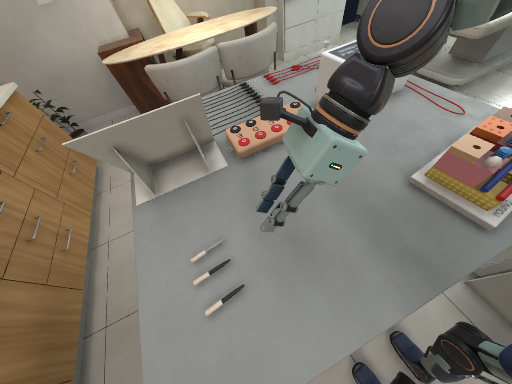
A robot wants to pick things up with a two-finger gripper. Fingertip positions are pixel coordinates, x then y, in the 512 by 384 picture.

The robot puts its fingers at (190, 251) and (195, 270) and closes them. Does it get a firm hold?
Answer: Yes

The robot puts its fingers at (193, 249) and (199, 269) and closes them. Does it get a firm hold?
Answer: Yes

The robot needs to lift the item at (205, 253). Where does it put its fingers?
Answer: [[197, 245], [207, 263]]

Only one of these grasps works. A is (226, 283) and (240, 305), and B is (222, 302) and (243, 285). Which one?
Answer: A

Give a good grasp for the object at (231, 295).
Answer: [[214, 294], [224, 314]]

